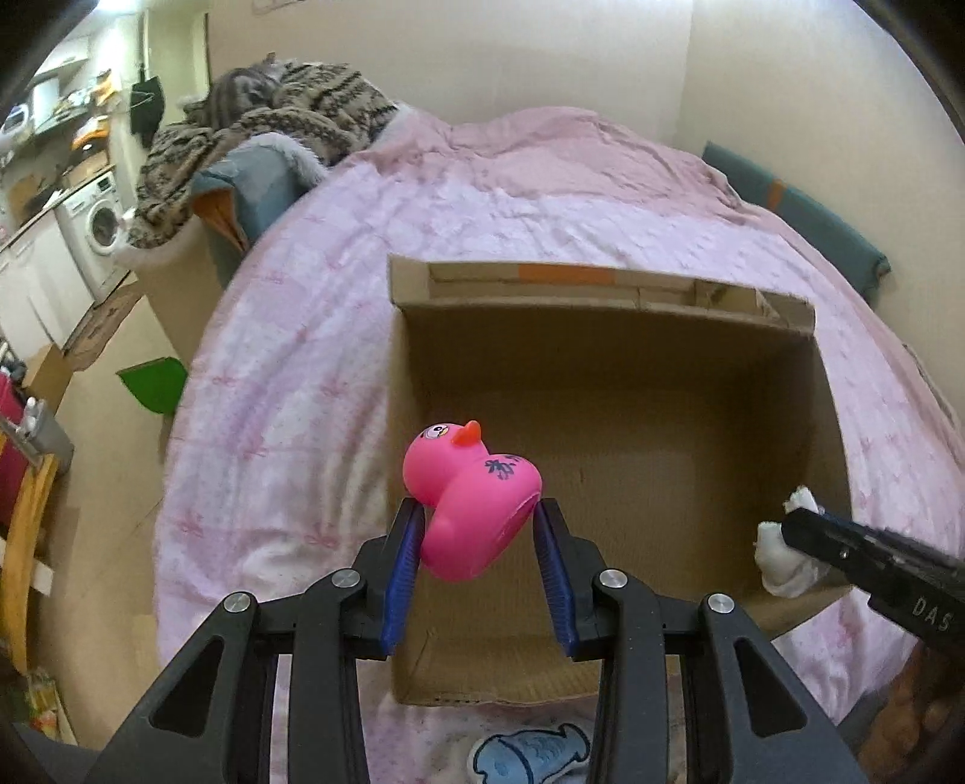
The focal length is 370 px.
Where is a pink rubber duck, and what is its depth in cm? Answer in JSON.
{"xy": [484, 496], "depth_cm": 9.5}
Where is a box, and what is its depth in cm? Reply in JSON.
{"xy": [671, 406], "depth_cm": 26.8}
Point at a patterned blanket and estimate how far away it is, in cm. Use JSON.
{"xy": [326, 107], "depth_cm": 52.1}
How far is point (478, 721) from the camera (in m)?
0.17
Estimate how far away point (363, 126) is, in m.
0.61
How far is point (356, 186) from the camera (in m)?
0.53
